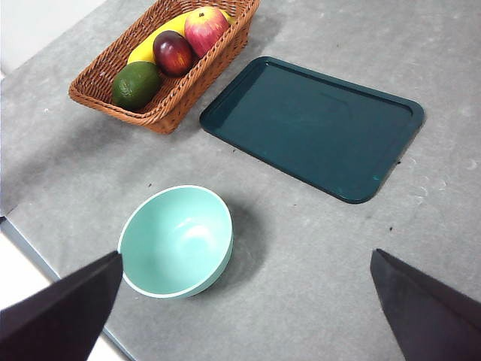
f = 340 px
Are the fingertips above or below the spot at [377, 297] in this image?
above
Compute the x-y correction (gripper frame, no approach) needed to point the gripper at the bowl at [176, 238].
left: 8.2 cm and down: 13.5 cm
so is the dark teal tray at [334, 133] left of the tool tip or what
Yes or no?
no
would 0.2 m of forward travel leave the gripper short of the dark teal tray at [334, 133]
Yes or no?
yes
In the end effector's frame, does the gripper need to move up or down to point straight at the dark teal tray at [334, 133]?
down
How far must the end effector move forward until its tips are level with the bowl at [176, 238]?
23.9 cm
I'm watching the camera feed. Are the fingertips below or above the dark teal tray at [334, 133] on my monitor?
below
